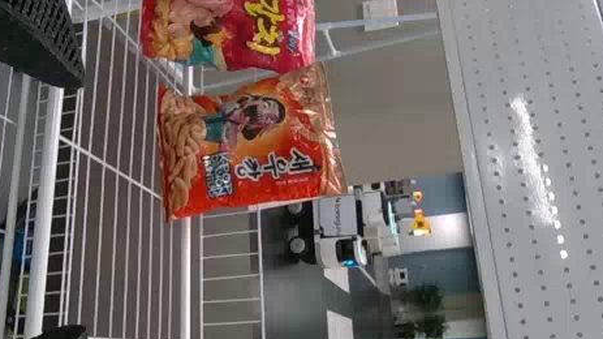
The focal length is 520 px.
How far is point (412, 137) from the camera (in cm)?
198.3
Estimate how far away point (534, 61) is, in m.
0.59
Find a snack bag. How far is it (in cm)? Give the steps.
Position in the image: (257, 145)
Edge pixels: (162, 155), (334, 128)
Size in pixels = sqrt((334 - 162)^2 + (155 - 128)^2) = 174 px
True size ≈ 20.6 cm
Depth = focal length * true size / size in pixels = 520 * 20.6 / 174 = 61.6 cm
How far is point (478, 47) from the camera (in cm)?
61.3
